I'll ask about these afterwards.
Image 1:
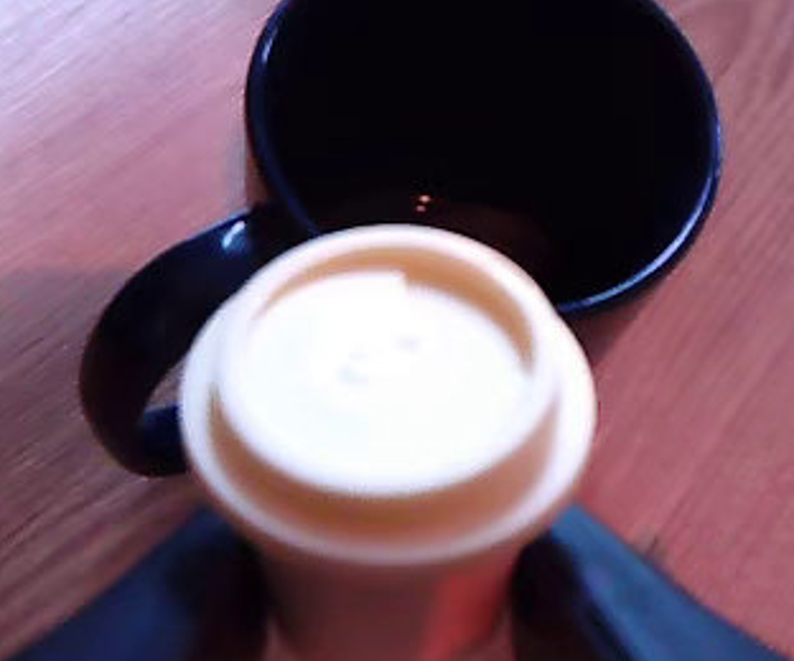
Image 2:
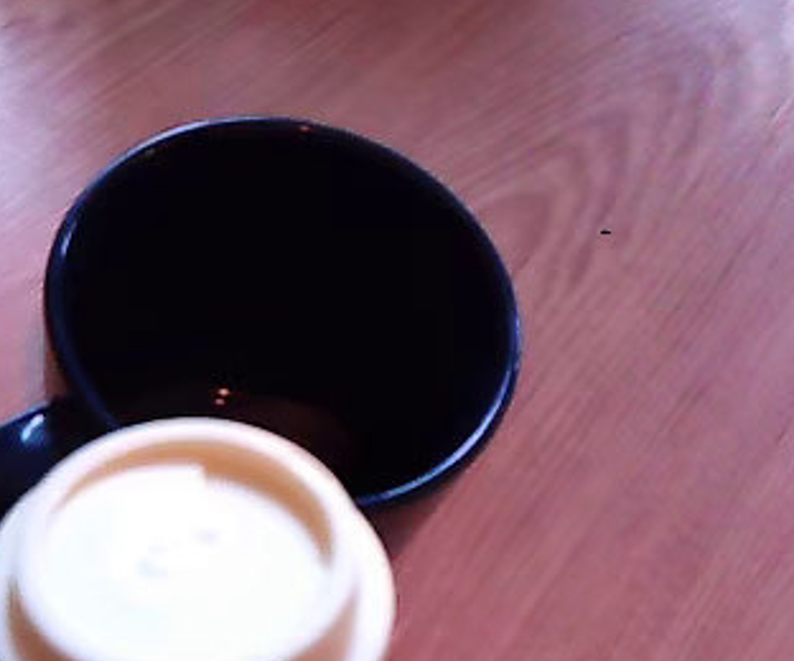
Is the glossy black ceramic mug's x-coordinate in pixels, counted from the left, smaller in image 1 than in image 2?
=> no
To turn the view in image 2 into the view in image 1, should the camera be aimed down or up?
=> down
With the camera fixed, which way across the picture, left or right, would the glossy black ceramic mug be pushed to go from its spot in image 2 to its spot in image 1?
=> right
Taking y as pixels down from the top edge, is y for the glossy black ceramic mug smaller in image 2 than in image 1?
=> no
